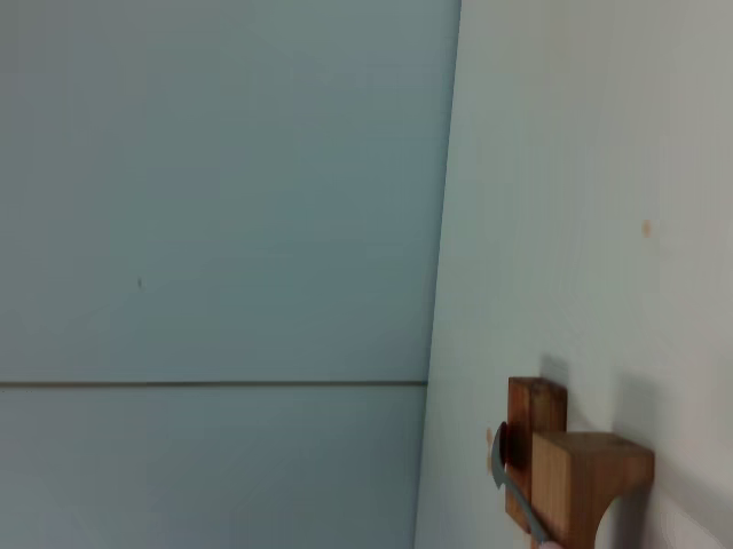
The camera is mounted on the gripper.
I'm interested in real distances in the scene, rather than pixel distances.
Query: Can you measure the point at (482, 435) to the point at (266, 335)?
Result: approx. 18.5 centimeters
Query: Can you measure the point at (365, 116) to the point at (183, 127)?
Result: approx. 12.5 centimeters
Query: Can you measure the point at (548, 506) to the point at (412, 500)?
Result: approx. 34.2 centimeters
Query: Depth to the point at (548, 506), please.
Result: approx. 23.5 centimeters
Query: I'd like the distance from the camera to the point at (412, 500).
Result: approx. 56.0 centimeters
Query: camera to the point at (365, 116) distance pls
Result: approx. 48.9 centimeters
